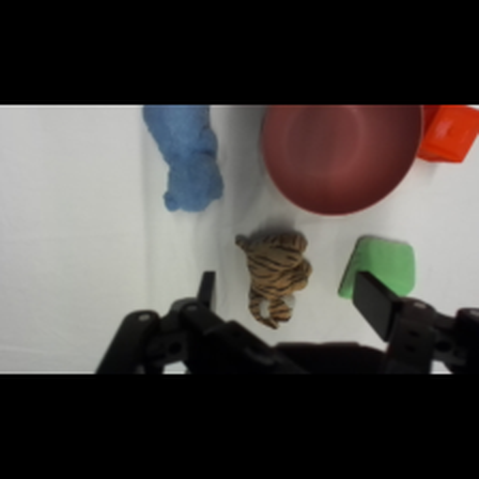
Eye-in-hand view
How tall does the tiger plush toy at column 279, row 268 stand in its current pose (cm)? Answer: approximately 7.5 centimeters
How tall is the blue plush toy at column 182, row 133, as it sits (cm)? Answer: approximately 7.1 centimeters
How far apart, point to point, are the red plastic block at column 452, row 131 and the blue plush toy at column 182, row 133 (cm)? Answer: approximately 30.3 centimeters
